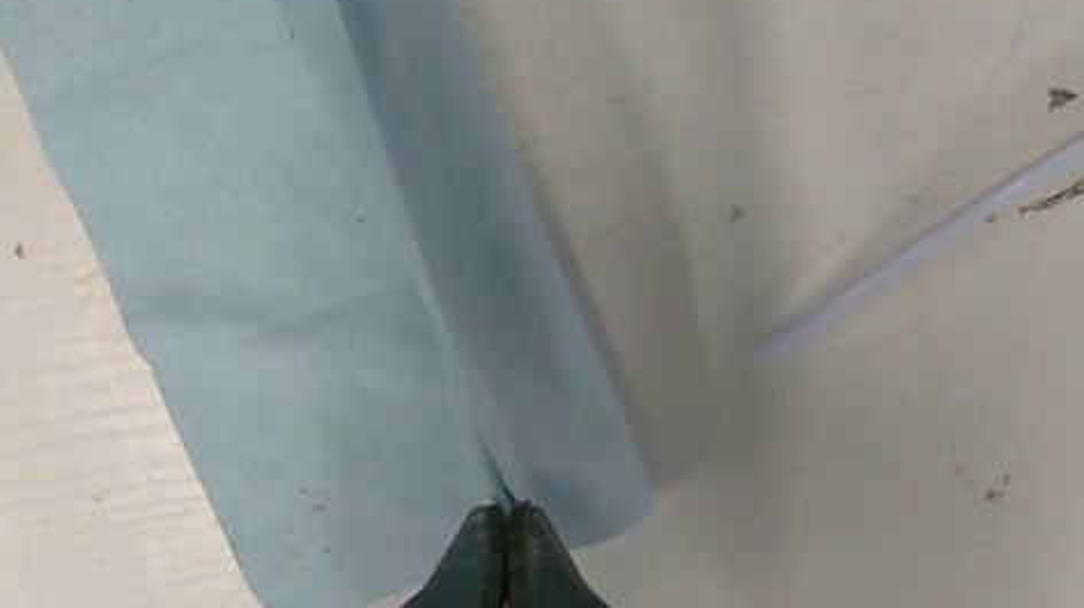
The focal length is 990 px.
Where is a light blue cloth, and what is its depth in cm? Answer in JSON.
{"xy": [233, 37], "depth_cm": 17.5}
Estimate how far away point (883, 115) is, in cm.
17.5
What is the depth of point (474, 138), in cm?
17.6
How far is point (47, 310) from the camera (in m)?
0.185
